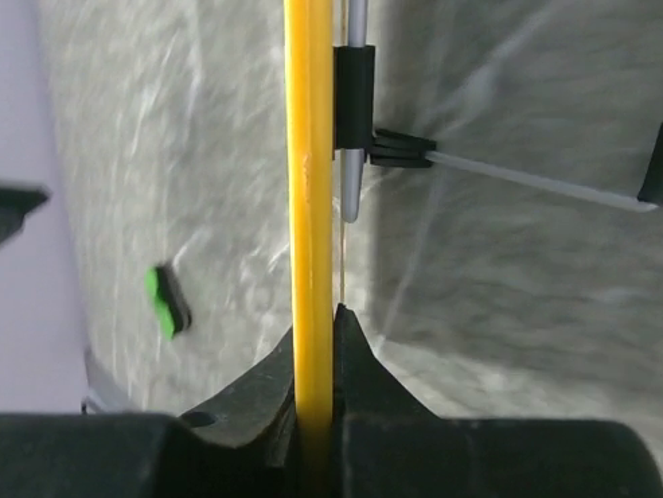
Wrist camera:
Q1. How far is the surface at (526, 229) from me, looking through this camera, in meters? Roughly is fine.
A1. around 0.23 m

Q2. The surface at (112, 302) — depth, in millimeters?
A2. around 738 mm

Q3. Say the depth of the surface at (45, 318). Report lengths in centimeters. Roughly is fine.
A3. around 87 cm

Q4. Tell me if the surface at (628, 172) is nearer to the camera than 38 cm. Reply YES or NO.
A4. YES

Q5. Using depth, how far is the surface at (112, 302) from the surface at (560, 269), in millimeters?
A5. around 659 mm

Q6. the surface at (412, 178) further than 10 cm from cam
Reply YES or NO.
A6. YES

